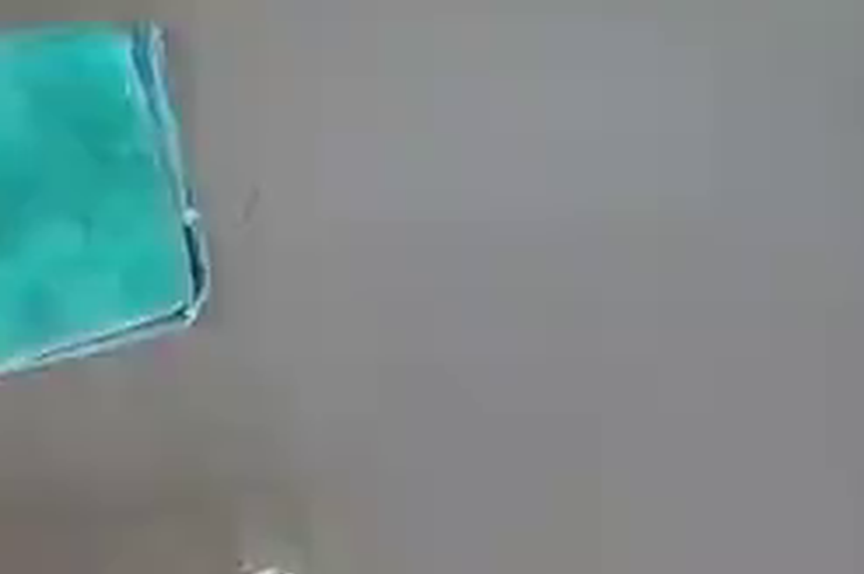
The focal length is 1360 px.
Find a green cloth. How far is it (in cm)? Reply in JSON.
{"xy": [43, 131], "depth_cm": 61.6}
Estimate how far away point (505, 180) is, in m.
0.632
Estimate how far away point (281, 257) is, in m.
0.639
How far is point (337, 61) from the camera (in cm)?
62.7
